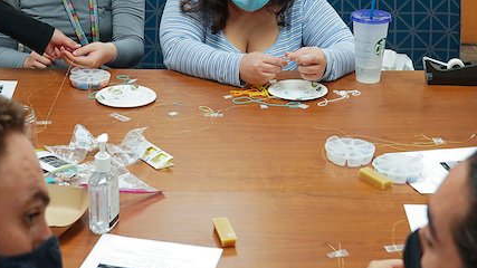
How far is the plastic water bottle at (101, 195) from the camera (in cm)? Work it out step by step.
Opposite edges: (102, 147), (104, 233)
Actual size: about 16.0 cm
Size in the image = sqrt((104 - 102)^2 + (233 - 147)^2) = 86 px
Focal length: about 840 px
Depth = focal length * actual size / size in the image = 840 * 16.0 / 86 = 156.3 cm
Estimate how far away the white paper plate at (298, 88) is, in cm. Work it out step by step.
Opposite edges: (267, 90), (327, 90)
Actual size: about 16.3 cm
Size in the image = 327 - 267 = 60 px
Depth = focal length * actual size / size in the image = 840 * 16.3 / 60 = 228.2 cm
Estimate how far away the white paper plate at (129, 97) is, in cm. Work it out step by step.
Opposite edges: (93, 95), (156, 95)
Actual size: about 16.9 cm
Size in the image = 156 - 93 = 63 px
Depth = focal length * actual size / size in the image = 840 * 16.9 / 63 = 225.3 cm
